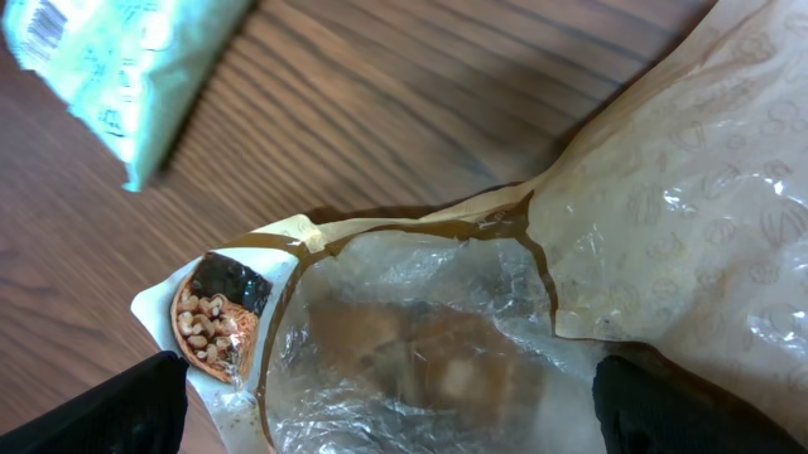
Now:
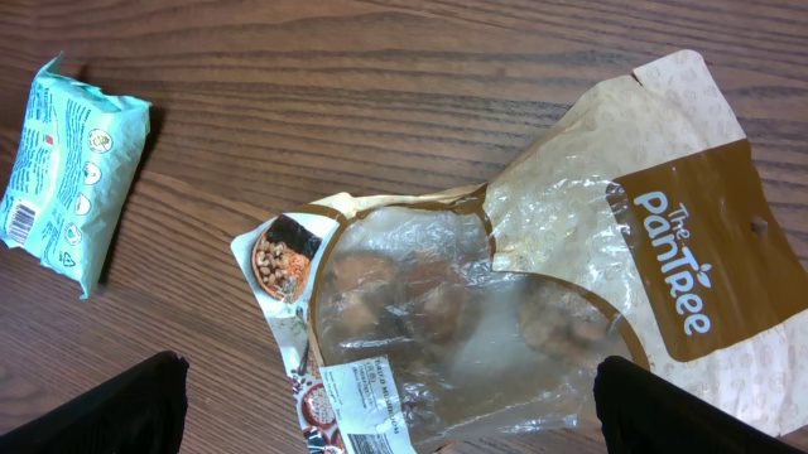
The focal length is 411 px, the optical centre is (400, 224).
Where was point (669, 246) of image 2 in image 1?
out of view
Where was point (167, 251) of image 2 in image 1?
[278, 155]
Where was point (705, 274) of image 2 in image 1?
out of view
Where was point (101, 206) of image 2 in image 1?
[187, 44]
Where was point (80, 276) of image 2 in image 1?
[129, 157]
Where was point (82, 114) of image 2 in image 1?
out of view
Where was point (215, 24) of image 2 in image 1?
out of view
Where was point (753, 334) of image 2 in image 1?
out of view
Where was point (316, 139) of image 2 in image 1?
[657, 28]
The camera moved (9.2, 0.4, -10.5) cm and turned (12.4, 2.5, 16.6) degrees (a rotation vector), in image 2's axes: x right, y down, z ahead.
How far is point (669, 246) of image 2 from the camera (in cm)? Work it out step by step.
In image 1: out of view, so can't triangulate
Estimated depth ≈ 14.8 cm
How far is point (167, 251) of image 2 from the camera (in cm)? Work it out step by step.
In image 1: (278, 155)
Lens distortion: small
With the camera's turn undone = (278, 155) rotated by (-12.4, -2.5, -16.6) degrees = (257, 284)
Parallax in x = 257 − 167 = 90 px
Pixels from centre = 257 − 400 = -143 px
Depth = (focal length × move right − pixels from centre × move ahead) / parallax = (411 × 9.2 − (-143) × (-10.5)) / 90 = (3781.2 − 1501.5) / 90 = 2279.7 / 90 = 25.3 cm
